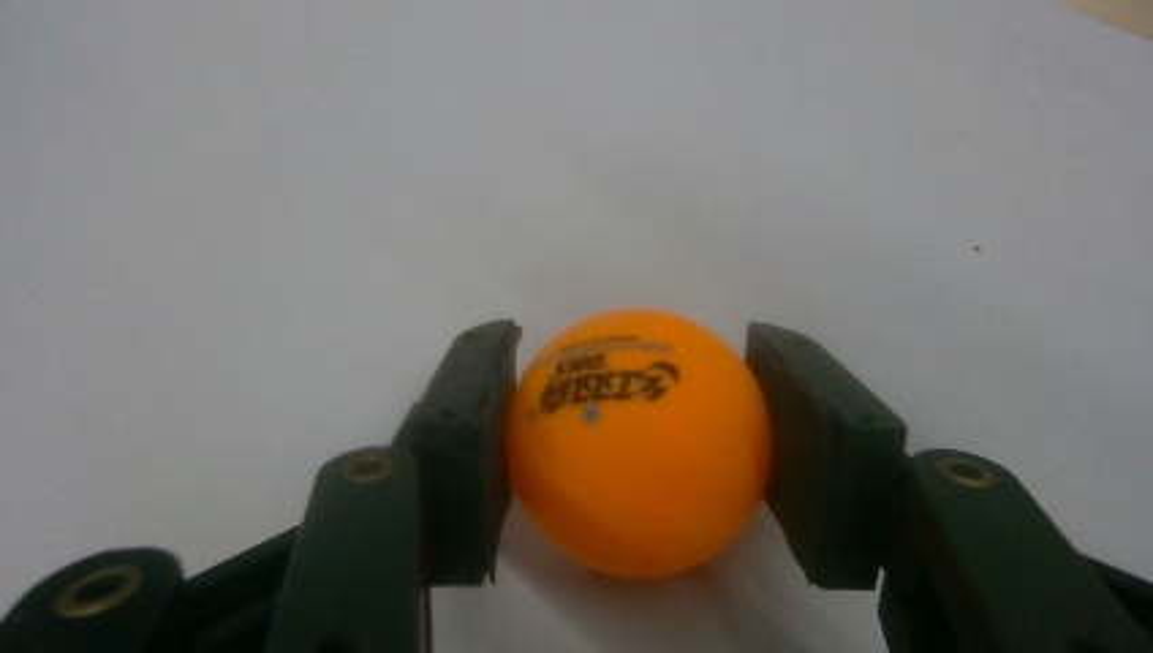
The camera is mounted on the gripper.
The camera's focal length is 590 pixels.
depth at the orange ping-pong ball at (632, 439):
0.068 m.
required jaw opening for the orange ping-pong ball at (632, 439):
0.035 m.
